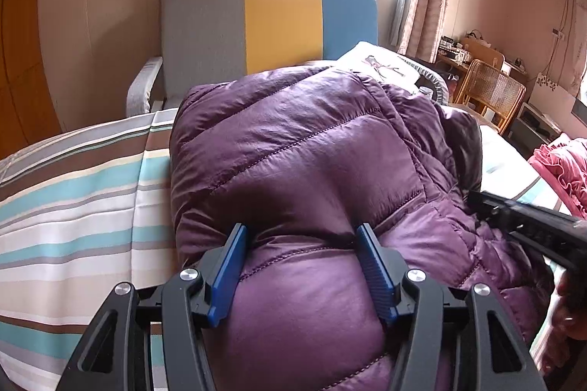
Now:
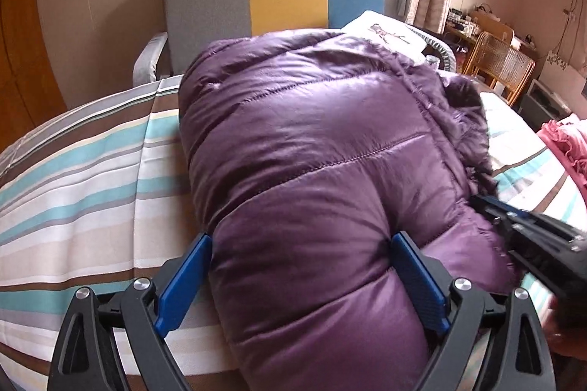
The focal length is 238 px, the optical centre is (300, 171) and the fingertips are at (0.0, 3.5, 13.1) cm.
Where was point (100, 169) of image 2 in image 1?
[93, 209]
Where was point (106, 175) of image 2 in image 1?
[99, 216]
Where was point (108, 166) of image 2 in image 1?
[101, 207]
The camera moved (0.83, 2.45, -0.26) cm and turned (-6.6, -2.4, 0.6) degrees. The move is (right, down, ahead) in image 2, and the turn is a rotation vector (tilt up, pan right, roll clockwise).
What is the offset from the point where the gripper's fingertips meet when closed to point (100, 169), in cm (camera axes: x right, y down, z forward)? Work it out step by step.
Match in image 1: (93, 209)
Lens distortion: too large to triangulate
Estimated depth ≈ 20.7 cm
Right of the camera ≈ -23.5 cm
Down from the camera ≈ -0.2 cm
From the fingertips = (right, down, depth) - fingertips = (-23.5, -0.2, 20.7) - (0.0, 3.5, 13.1) = (-23.5, -3.7, 7.6) cm
Would the fingertips close on that exact spot? no
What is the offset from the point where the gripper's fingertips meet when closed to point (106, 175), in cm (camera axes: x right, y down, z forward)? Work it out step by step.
Match in image 1: (99, 216)
Lens distortion: too large to triangulate
Estimated depth ≈ 20.2 cm
Right of the camera ≈ -21.8 cm
Down from the camera ≈ 0.5 cm
From the fingertips = (right, down, depth) - fingertips = (-21.8, 0.5, 20.2) - (0.0, 3.5, 13.1) = (-21.8, -3.0, 7.1) cm
Would the fingertips close on that exact spot? no
